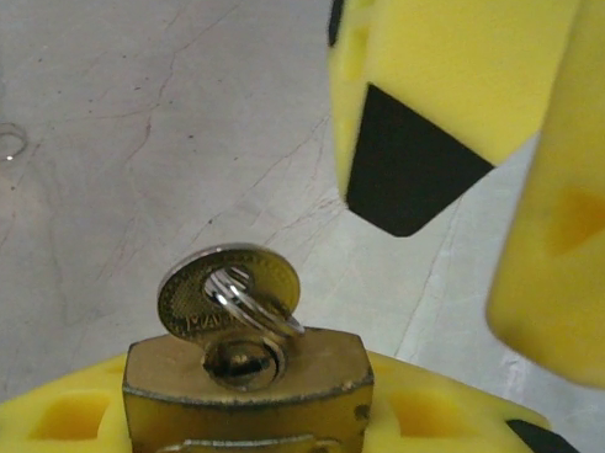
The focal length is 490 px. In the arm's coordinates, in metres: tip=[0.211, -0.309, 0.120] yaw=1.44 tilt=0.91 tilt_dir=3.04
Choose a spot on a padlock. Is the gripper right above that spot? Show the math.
Padlock: pixel (249, 396)
Going straight down, the gripper lands at: (247, 372)
Gap right in the image ≈ 0.002 m
Gap up in the image ≈ -0.006 m
Image right, in the arm's axes = (cos(yaw), sin(yaw)) = (cos(1.44), sin(1.44)) = (0.130, 0.991)
Image up, in the arm's axes = (-sin(yaw), cos(yaw)) = (-0.991, 0.130)
Move = gap right × image right + gap up × image up = 0.002 × (0.130, 0.991) + (-0.006) × (-0.991, 0.130) = (0.006, 0.001) m
New position = tip + move = (0.211, -0.309) + (0.006, 0.001) = (0.217, -0.308) m
Distance to move = √(0.006² + 0.001²) = 0.006 m
Lined up (within 0.02 m)? 0.006 < 0.02, so yes
